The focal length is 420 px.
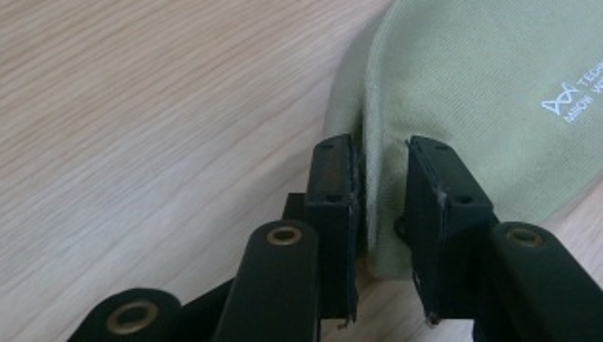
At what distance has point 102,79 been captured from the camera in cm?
12.8

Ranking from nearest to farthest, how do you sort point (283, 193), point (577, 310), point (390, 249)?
point (577, 310)
point (390, 249)
point (283, 193)

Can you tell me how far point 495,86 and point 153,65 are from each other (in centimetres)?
9.9

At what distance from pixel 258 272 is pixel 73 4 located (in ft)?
0.388

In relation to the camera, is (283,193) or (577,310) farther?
(283,193)

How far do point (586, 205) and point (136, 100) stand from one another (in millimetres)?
132

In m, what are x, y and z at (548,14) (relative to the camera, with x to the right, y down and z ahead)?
(0.072, -0.046, 0.113)

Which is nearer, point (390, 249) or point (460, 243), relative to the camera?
point (460, 243)

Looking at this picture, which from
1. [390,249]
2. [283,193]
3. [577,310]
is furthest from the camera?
[283,193]

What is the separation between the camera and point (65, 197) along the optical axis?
4.66 inches

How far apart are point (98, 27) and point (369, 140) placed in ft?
0.310

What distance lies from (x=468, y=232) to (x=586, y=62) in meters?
0.075

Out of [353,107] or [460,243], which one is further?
[353,107]

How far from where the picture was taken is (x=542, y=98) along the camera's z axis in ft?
0.341

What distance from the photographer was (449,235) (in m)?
0.071

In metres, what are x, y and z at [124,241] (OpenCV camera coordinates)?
(-0.046, 0.018, 0.114)

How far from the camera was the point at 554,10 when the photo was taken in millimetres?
113

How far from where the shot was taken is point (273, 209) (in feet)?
0.379

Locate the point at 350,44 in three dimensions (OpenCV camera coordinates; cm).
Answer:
(1.6, -4.0, 12.9)

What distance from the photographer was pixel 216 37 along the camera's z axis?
131 mm

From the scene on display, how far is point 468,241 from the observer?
2.80 inches

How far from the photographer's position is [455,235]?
0.233ft

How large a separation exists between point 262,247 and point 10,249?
0.083 metres
